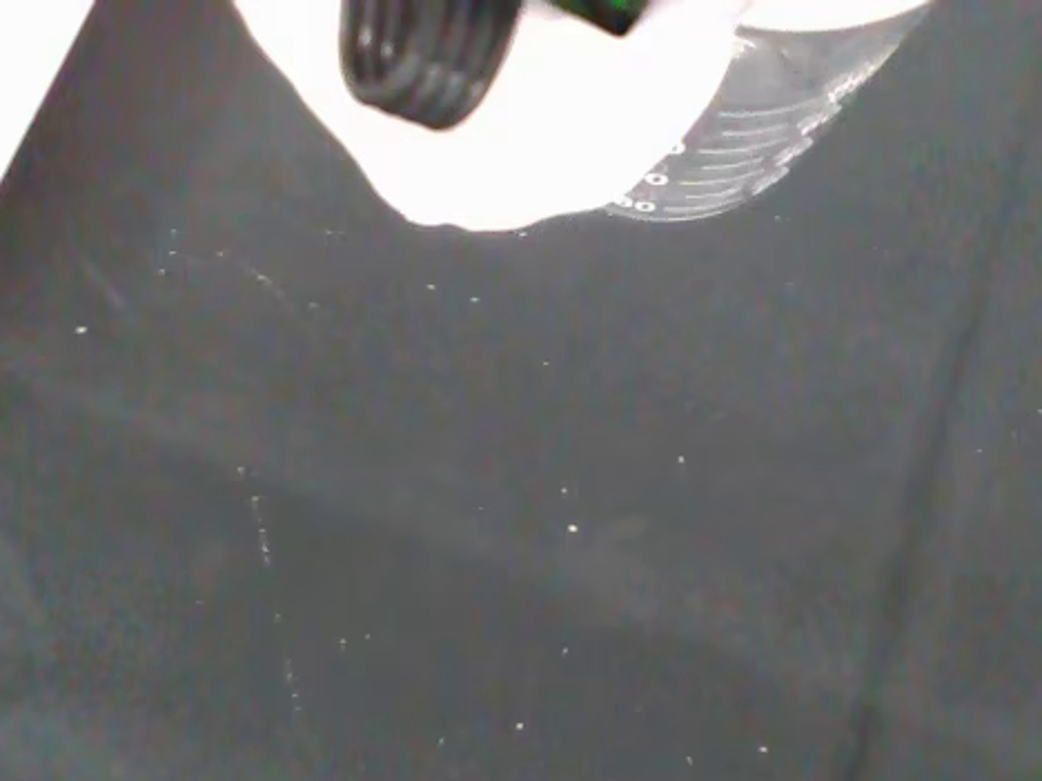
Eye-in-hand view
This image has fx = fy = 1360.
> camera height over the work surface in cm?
~32.8 cm
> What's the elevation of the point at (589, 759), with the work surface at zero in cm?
~0.0 cm
